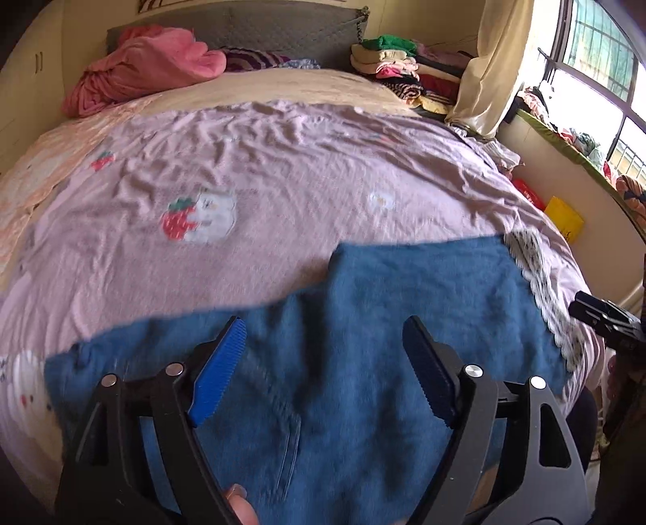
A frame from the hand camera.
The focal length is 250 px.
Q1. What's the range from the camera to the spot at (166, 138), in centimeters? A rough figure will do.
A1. Approximately 35 centimeters

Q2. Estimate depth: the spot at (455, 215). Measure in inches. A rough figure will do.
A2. Approximately 13 inches

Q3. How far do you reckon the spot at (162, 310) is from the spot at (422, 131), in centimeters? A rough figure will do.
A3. Approximately 63 centimeters

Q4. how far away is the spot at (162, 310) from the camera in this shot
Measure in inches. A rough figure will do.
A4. Approximately 7 inches

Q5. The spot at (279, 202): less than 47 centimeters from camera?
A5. Yep

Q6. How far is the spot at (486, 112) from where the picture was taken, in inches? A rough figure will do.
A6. Approximately 46 inches

